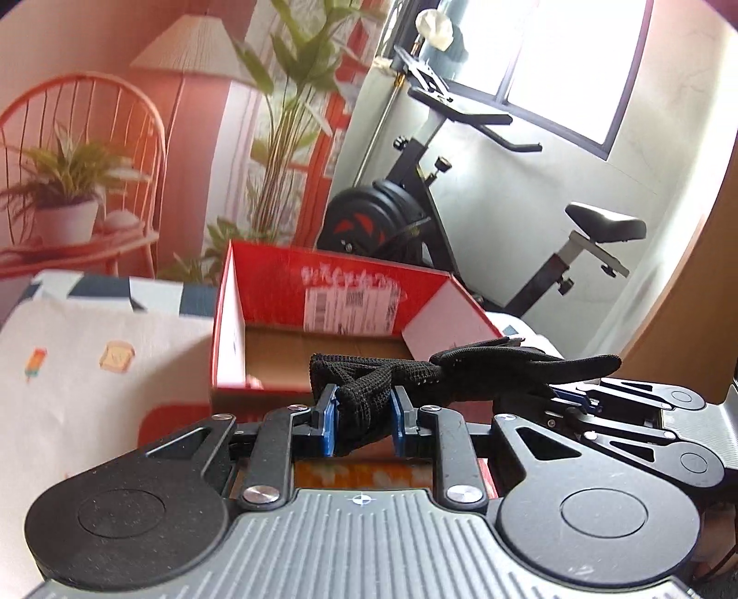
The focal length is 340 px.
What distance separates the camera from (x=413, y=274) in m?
0.462

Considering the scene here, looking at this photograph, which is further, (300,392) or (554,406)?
(300,392)

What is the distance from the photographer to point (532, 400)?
0.579ft

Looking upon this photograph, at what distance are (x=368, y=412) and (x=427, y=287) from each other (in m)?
0.366

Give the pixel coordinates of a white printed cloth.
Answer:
[92,350]

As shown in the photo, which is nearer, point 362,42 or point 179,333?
point 179,333

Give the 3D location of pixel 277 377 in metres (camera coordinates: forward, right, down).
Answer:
(0.388, -0.099, 0.077)

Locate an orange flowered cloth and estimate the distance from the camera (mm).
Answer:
[365, 475], 268 mm

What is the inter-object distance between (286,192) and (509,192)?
79.7cm

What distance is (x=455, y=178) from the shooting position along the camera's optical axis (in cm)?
126.1

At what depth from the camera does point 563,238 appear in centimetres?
102.4

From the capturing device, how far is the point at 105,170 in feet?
1.569

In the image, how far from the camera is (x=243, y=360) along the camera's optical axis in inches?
14.54

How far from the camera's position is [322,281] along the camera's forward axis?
16.95 inches

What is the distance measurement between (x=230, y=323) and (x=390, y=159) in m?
1.271

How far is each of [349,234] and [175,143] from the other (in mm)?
781

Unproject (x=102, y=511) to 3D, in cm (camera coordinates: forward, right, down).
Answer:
(4.3, -5.0, 3.9)

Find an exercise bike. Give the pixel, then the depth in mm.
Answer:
[380, 217], 1169 mm

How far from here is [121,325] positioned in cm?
37.1

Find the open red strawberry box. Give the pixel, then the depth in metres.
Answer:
(332, 285), 0.438 metres

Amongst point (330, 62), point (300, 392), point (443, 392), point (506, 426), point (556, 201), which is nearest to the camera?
point (506, 426)
